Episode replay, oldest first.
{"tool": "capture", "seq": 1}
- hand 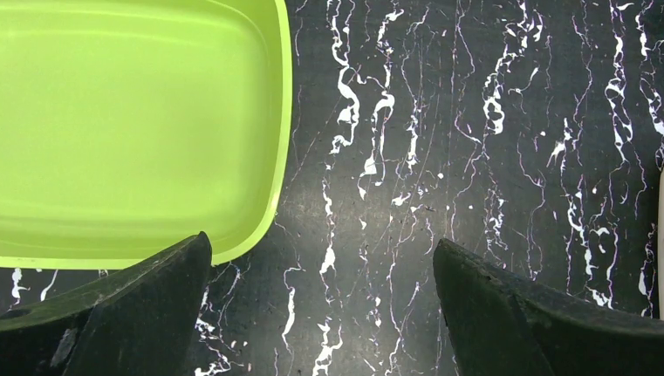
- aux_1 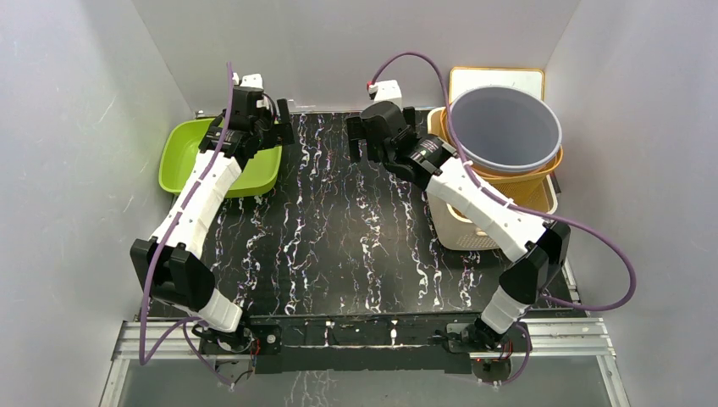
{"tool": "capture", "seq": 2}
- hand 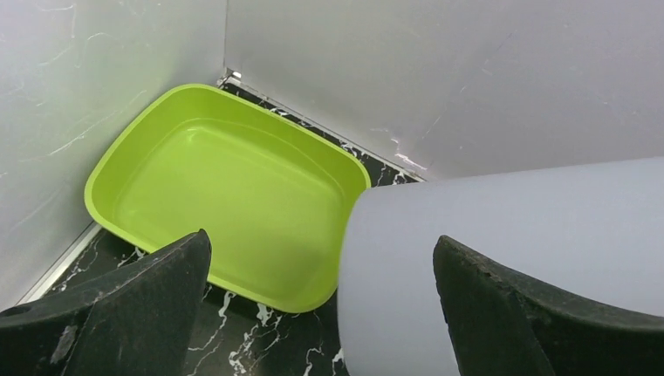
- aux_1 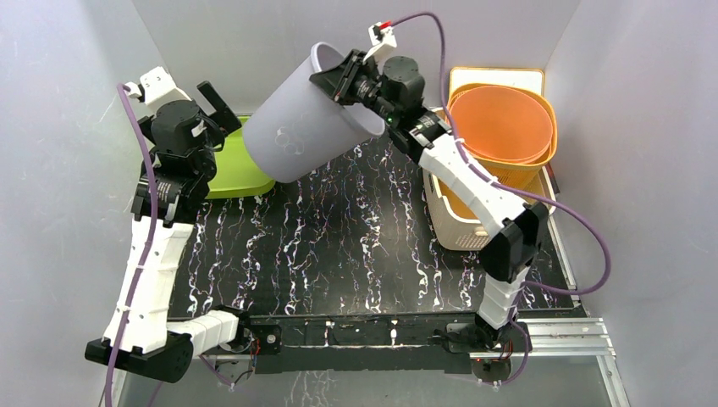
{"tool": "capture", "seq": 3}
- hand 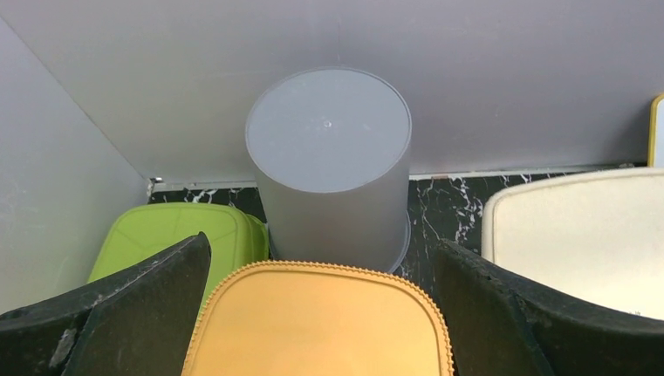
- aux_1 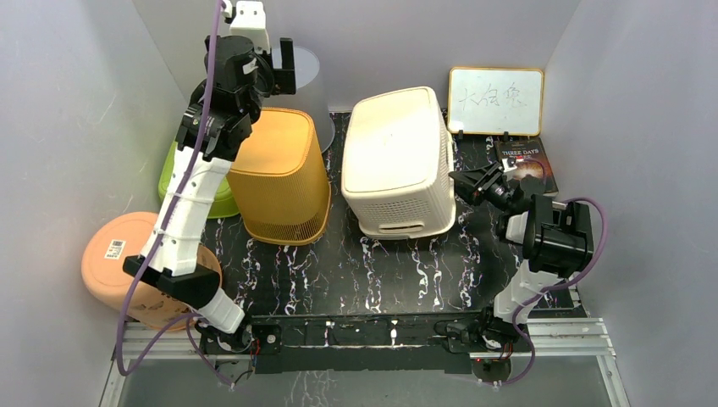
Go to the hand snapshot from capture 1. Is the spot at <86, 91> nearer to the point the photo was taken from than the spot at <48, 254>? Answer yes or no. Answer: no
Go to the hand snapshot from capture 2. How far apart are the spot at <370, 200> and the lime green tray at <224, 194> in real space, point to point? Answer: Just about 33.6 centimeters.
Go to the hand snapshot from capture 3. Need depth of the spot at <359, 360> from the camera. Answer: I'd say 27.5 centimeters.
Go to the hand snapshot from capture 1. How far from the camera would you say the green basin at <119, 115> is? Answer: I'd estimate 38.0 centimeters.
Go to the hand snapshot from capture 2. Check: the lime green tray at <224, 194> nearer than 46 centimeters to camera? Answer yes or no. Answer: no
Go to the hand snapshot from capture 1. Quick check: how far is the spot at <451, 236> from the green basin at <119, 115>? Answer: Somewhere around 37.2 centimeters.
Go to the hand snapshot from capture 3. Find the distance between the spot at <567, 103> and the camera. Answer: Maybe 59.9 centimeters.
